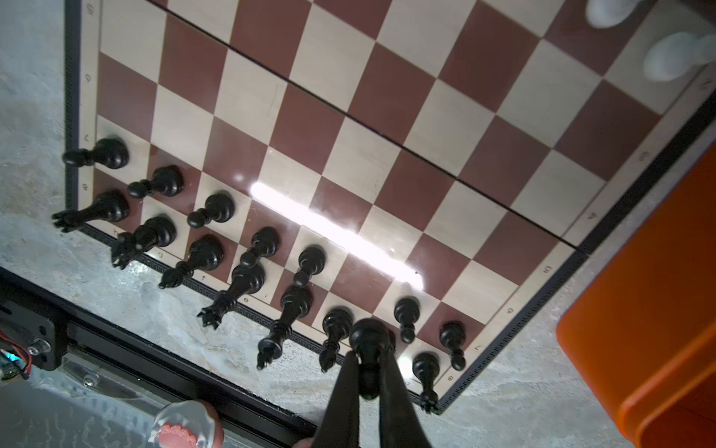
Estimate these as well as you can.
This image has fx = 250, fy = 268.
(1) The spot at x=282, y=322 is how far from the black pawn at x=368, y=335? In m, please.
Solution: 0.066
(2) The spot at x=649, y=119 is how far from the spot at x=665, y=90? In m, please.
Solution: 0.011
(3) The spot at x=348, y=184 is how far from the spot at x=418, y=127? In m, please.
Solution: 0.044
